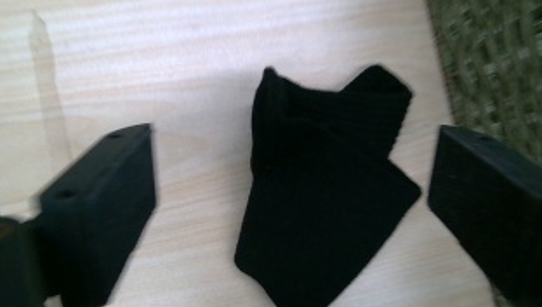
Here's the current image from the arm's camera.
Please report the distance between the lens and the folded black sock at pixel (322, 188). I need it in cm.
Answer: Approximately 18.8 cm.
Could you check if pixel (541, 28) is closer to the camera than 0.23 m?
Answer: yes
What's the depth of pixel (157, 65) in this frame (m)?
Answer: Roughly 0.187 m.
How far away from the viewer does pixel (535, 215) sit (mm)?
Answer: Its depth is about 68 mm.
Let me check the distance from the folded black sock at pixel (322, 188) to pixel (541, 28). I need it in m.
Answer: My estimate is 0.110 m.
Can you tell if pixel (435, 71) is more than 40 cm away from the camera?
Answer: no
